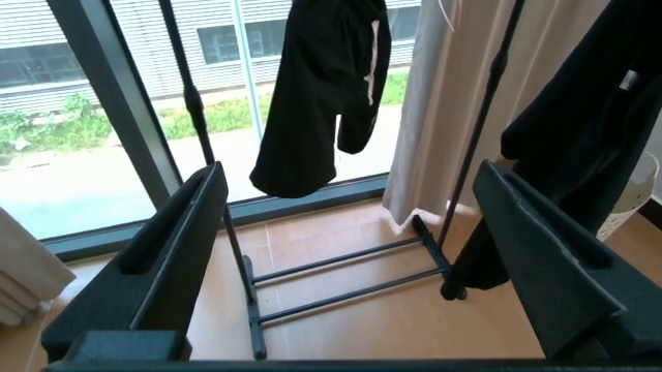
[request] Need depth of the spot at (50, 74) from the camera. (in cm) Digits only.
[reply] 98
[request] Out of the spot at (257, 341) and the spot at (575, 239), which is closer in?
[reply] spot at (575, 239)
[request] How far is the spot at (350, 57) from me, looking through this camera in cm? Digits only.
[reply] 64
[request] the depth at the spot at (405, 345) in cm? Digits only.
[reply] 113
